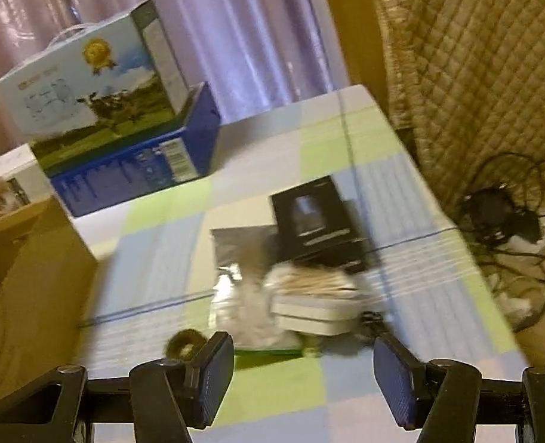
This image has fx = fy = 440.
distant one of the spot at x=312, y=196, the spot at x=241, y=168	the spot at x=241, y=168
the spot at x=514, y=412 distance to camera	0.075 meters
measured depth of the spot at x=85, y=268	0.598 meters
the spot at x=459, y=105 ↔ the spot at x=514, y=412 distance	0.798 meters
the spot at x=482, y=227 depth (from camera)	0.836 meters
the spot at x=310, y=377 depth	0.378 meters
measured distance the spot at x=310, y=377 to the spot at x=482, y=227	0.615 meters
